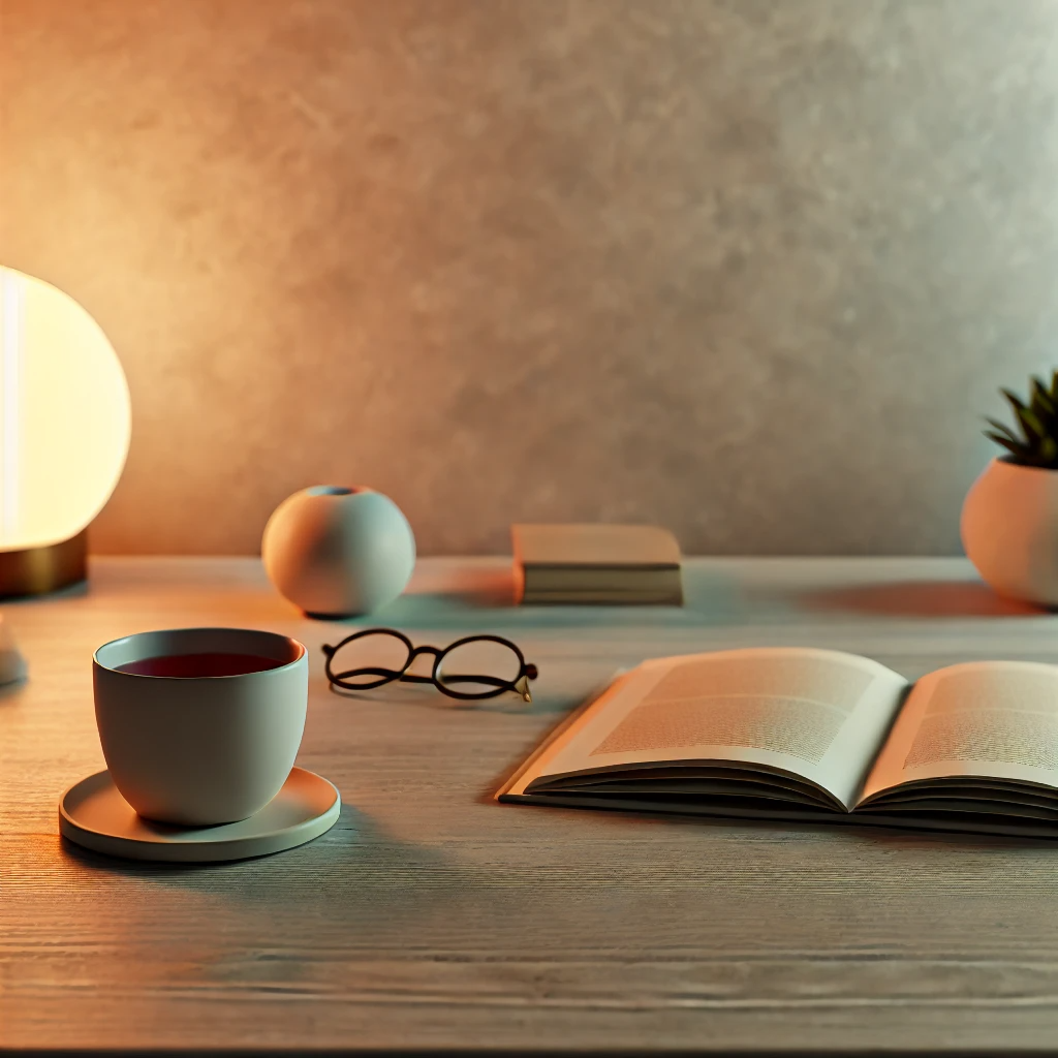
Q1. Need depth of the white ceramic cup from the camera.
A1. 89.2 cm.

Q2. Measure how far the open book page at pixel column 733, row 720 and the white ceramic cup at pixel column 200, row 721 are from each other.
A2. 29.0 cm.

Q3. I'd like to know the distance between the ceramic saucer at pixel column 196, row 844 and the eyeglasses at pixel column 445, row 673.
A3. 33.3 cm.

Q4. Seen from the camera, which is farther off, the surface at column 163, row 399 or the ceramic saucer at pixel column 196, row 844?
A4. The surface at column 163, row 399.

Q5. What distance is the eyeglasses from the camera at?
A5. 121.7 cm.

